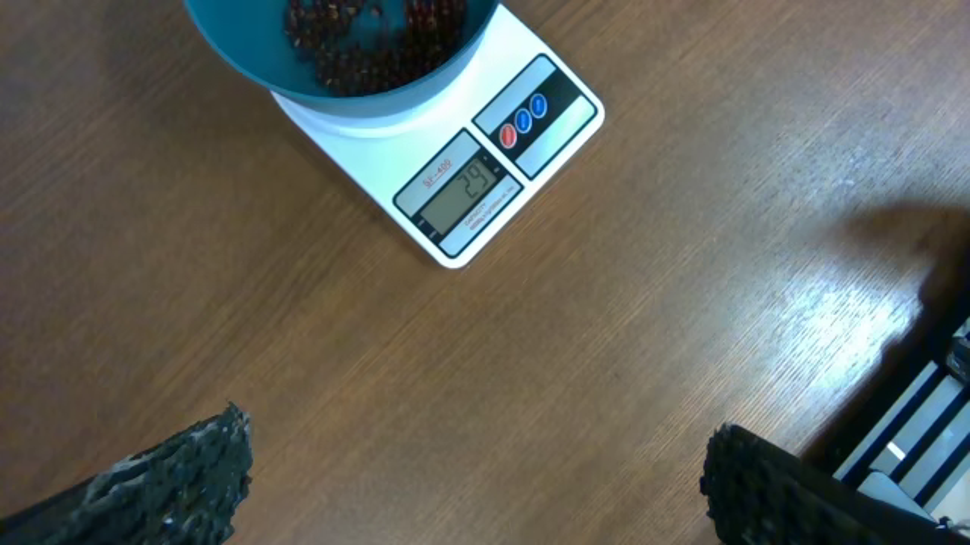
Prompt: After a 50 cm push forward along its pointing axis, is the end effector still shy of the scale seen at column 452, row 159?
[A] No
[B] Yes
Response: A

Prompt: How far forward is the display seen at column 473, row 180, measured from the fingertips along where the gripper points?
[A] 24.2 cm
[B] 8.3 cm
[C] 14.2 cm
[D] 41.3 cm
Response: A

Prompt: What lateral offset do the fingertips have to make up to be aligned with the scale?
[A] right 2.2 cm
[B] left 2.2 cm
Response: B

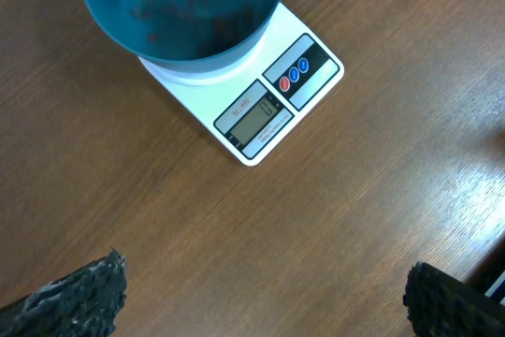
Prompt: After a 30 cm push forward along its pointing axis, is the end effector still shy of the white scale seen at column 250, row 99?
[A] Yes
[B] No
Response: B

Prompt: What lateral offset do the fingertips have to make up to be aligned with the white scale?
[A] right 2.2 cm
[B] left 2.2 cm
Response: B

